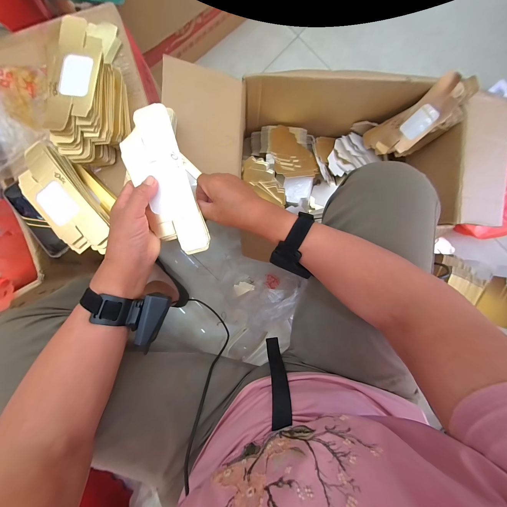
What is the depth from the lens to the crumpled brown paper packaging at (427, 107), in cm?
56.7
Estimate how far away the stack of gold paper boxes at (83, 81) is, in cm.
40.4
